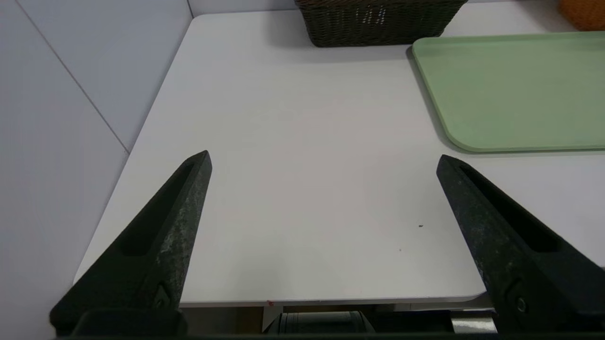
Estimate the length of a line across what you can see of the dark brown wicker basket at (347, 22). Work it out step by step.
Physical size ≈ 24.1 cm
Opposite edges: (305, 23), (448, 23)
Apparent size = 448 − 305 = 143 px
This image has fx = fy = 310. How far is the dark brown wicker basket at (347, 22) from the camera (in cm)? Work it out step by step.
Depth = focal length × physical size / apparent size = 310 × 24.1 / 143 = 52.2 cm
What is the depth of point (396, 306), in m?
0.28
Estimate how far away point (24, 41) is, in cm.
26.7
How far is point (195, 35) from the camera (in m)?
0.61
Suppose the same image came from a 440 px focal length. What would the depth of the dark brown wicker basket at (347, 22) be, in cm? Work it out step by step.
Depth = focal length × physical size / apparent size = 440 × 24.1 / 143 = 74.2 cm
